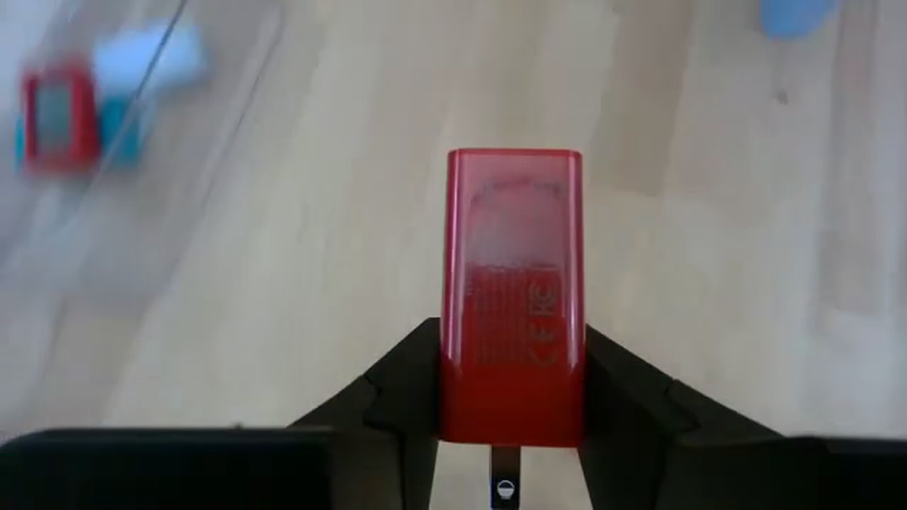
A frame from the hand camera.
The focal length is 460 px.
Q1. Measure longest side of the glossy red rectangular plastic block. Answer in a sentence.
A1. The maximum extent of the glossy red rectangular plastic block is roughly 0.055 metres.

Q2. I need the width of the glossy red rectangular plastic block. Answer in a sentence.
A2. The real width of the glossy red rectangular plastic block is roughly 0.026 metres.

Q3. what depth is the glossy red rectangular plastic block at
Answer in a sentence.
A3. Relative to the camera, the glossy red rectangular plastic block sits at a depth of 0.085 metres.

